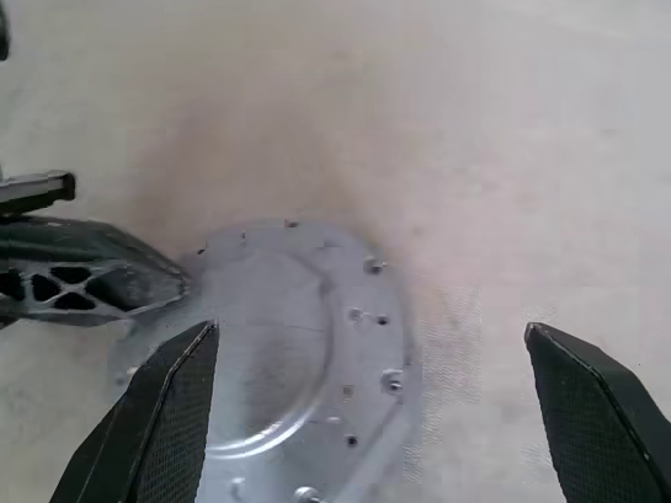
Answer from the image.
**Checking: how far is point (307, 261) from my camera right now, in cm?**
Estimated at 15.4cm.

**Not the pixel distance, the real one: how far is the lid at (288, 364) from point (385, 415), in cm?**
3.1cm

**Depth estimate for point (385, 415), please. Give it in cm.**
Its depth is about 13.6cm.

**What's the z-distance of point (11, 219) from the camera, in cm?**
Depth: 13.2cm.

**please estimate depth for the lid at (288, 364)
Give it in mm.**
About 136mm from the camera.

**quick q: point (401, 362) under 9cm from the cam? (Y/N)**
N

